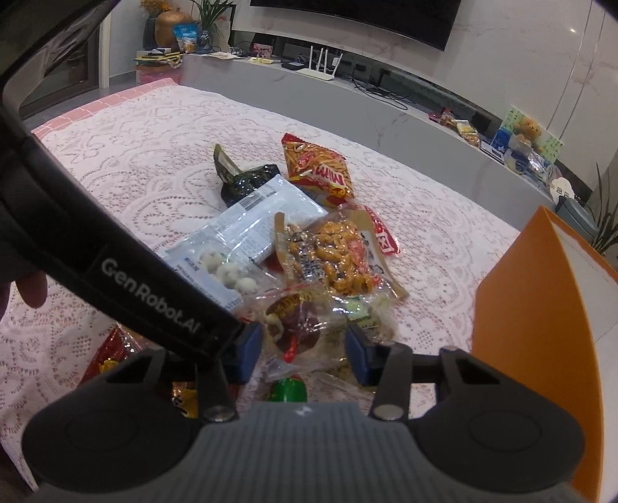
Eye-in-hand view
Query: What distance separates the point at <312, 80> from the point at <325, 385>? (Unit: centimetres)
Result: 153.4 centimetres
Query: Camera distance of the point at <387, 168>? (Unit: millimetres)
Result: 414 millimetres
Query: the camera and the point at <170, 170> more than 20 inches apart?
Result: no
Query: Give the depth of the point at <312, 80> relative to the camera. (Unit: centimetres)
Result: 130.8 centimetres
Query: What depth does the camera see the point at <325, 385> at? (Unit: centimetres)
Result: 17.1 centimetres
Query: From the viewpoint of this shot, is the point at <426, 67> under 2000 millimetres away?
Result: yes
